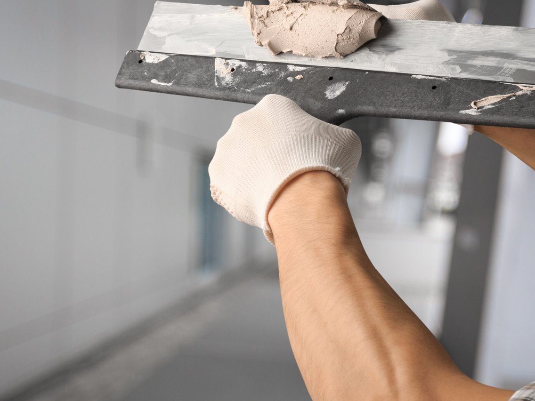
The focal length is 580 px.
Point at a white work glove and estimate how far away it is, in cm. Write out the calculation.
Pixel: (276, 156)
Edges: (211, 185), (347, 128)
Size in pixels = √((347 - 211)² + (185 - 128)²) = 147 px
Actual size ≈ 11.4 cm
Depth = focal length · actual size / size in pixels = 580 · 11.4 / 147 = 45.0 cm
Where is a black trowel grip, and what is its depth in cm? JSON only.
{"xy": [350, 92], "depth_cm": 49.1}
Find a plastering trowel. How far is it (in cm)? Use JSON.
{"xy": [372, 69], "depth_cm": 49.5}
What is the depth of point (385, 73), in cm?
49.3
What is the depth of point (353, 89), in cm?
49.2
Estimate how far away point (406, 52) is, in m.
0.49
